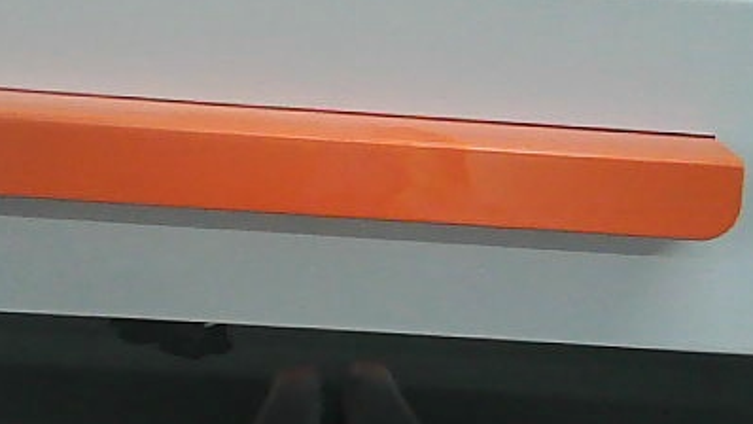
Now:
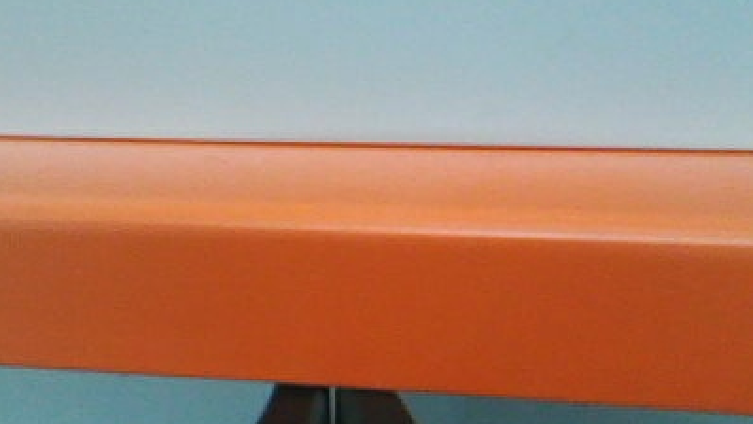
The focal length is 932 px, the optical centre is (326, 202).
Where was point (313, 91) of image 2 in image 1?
[109, 58]
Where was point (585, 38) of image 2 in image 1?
[241, 45]
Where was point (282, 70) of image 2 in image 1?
[95, 46]
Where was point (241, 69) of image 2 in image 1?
[74, 44]
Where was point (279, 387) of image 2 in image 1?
on the gripper
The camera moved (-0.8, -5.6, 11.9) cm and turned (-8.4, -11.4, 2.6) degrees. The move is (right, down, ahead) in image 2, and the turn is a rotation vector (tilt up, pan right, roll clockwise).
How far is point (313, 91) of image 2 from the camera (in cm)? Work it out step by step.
Match in image 1: (109, 58)
Lens distortion: small
Without the rotation = (109, 58) rotated by (8.4, 11.4, -2.6) degrees = (285, -75)
Shift in y = -75 - 91 = -166 px
Pixels from centre = -75 - 202 = -277 px
Depth = (focal length × move down - pixels from centre × move ahead) / shift = (932 × (-5.6) - (-277) × 11.9) / (-166) = (-5219.2 - (-3296.3)) / (-166) = -1922.9 / (-166) = 11.6 cm
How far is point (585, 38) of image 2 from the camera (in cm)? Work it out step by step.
Match in image 1: (241, 45)
Lens distortion: small
Without the rotation = (241, 45) rotated by (8.4, 11.4, -2.6) degrees = (417, -101)
Shift in x = 417 - 585 = -168 px
Pixels from centre = 417 - 326 = 91 px
Depth = (focal length × move right - pixels from centre × move ahead) / shift = (932 × (-0.8) - 91 × 11.9) / (-168) = (-745.6 - 1082.9) / (-168) = -1828.5 / (-168) = 10.9 cm
